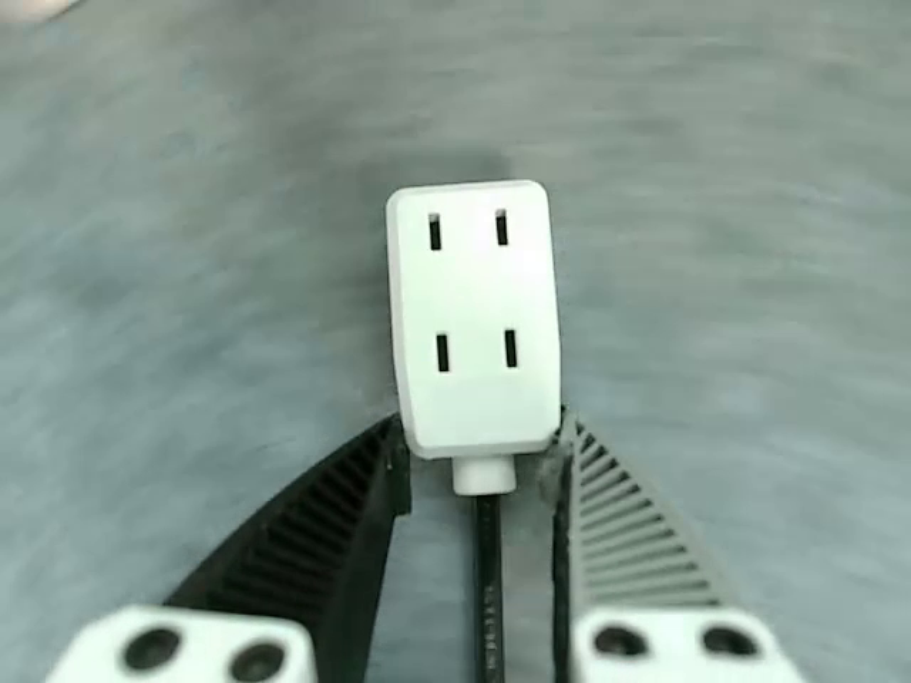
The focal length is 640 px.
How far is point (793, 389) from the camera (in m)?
0.15
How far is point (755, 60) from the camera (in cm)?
16.2
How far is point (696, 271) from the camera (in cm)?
15.5
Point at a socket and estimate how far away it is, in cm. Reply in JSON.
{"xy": [473, 320], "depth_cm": 12.1}
